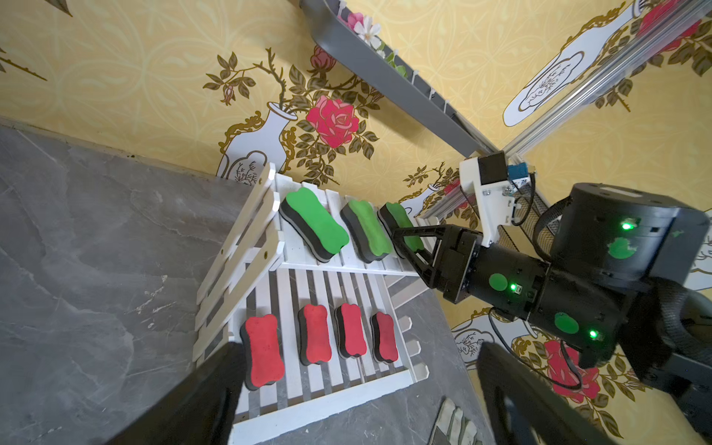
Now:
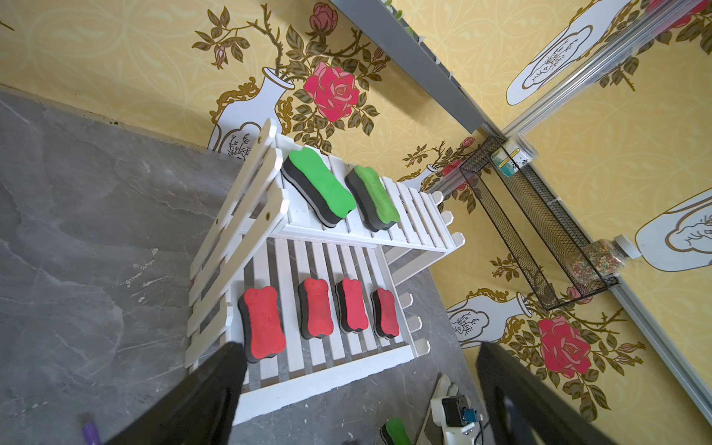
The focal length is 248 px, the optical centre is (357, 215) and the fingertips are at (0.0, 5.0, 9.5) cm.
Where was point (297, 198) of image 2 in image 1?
[293, 237]
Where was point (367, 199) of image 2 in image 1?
[360, 233]
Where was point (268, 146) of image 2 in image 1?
[268, 187]
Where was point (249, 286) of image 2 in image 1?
[251, 313]
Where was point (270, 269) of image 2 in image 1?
[272, 296]
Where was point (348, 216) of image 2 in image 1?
[342, 250]
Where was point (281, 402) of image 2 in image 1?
[279, 430]
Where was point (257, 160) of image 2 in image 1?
[259, 197]
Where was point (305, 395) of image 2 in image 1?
[303, 422]
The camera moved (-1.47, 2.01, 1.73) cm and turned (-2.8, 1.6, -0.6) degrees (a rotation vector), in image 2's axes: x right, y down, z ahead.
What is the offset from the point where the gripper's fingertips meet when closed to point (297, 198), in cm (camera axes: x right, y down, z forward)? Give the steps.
Match in image 1: (293, 237)
Lens distortion: small, but non-square pixels can throw off triangulation
Depth: about 21.4 cm
Right of the camera = (x - centre x) * depth / focal length = (297 - 357) * 21.4 / 248 = -5.2 cm
Down from the camera = (y - centre y) * depth / focal length = (198 - 215) * 21.4 / 248 = -1.5 cm
From the fingertips = (right, down, depth) - fingertips = (-5.2, -1.5, 21.4) - (0.0, 5.0, 9.5) = (-5.2, -6.5, 11.9) cm
Is that point where the fingertips would close? no
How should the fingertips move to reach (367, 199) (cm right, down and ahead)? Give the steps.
Match in image 1: (360, 233)
Lens distortion: small, but non-square pixels can throw off triangulation
Depth: about 26.0 cm
Right of the camera = (x - centre x) * depth / focal length = (367 - 357) * 26.0 / 248 = 1.0 cm
Down from the camera = (y - centre y) * depth / focal length = (199 - 215) * 26.0 / 248 = -1.7 cm
From the fingertips = (right, down, depth) - fingertips = (1.0, -1.7, 26.0) - (0.0, 5.0, 9.5) = (1.0, -6.7, 16.5) cm
Is that point where the fingertips would close? no
